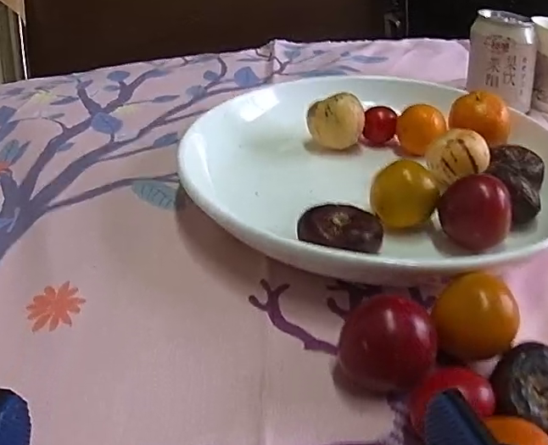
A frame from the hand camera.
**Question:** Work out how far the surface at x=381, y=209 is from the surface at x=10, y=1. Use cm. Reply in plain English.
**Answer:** Estimated: 107.1 cm.

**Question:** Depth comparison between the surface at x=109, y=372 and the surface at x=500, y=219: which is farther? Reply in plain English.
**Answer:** The surface at x=500, y=219 is further away.

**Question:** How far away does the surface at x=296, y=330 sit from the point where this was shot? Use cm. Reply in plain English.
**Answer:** About 22.9 cm.

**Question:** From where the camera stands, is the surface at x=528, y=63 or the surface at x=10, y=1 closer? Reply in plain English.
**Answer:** the surface at x=528, y=63

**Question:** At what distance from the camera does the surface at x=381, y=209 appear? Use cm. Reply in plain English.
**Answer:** 27.0 cm, roughly.

